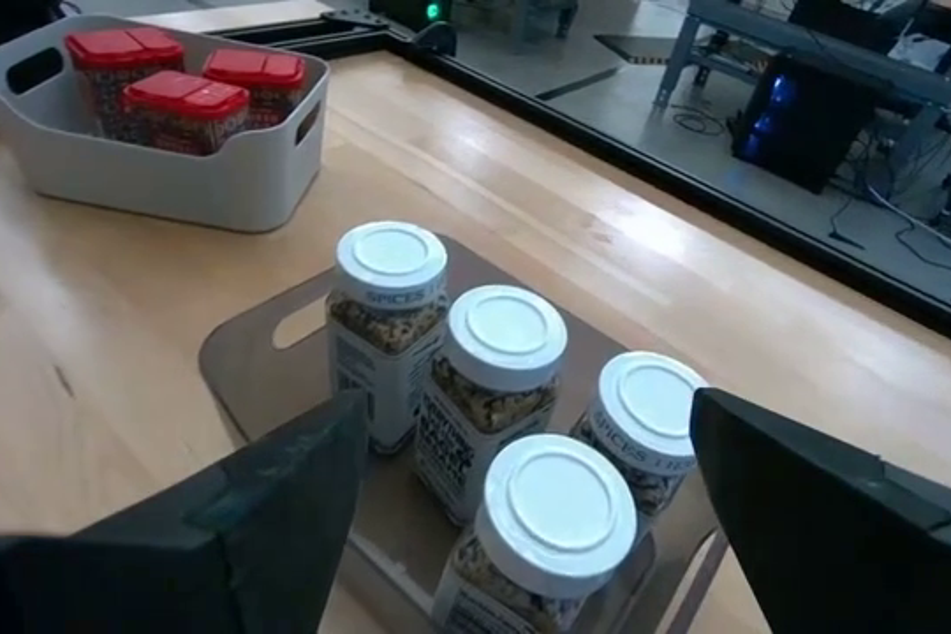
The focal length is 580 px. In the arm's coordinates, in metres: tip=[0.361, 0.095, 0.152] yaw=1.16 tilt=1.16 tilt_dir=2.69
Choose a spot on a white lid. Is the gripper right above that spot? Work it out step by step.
White lid: pixel (555, 518)
Where the gripper would land: (497, 557)
Gap right in the image: about 0.016 m
Gap up in the image: about 0.009 m
Image right, in the arm's axes = (cos(yaw), sin(yaw)) = (cos(1.16), sin(1.16)) = (0.399, 0.917)
Image up, in the arm's axes = (-sin(yaw), cos(yaw)) = (-0.917, 0.399)
Move = gap right * image right + gap up * image up = 0.016 * (0.399, 0.917) + 0.009 * (-0.917, 0.399) = (-0.002, 0.018) m
Goal = tip + move = (0.361, 0.095) + (-0.002, 0.018) = (0.359, 0.113) m
Length of the move = sqrt((-0.002)^2 + 0.018^2) = 0.018 m
Lined up (within 0.02 m)? 0.018 < 0.02, so yes
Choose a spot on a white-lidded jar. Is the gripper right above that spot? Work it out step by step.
White-lidded jar: pixel (490, 397)
Where the gripper would land: (497, 557)
Gap right in the image: about 0.000 m
Gap up in the image: about 0.065 m
Image right, in the arm's axes = (cos(yaw), sin(yaw)) = (cos(1.16), sin(1.16)) = (0.399, 0.917)
Image up, in the arm's axes = (-sin(yaw), cos(yaw)) = (-0.917, 0.399)
Move = gap right * image right + gap up * image up = 0.000 * (0.399, 0.917) + 0.065 * (-0.917, 0.399) = (-0.060, 0.026) m
Goal = tip + move = (0.361, 0.095) + (-0.060, 0.026) = (0.301, 0.121) m
Length of the move = sqrt((-0.060)^2 + 0.026^2) = 0.065 m
Lined up (within 0.02 m)? 0.065 >= 0.02, so no
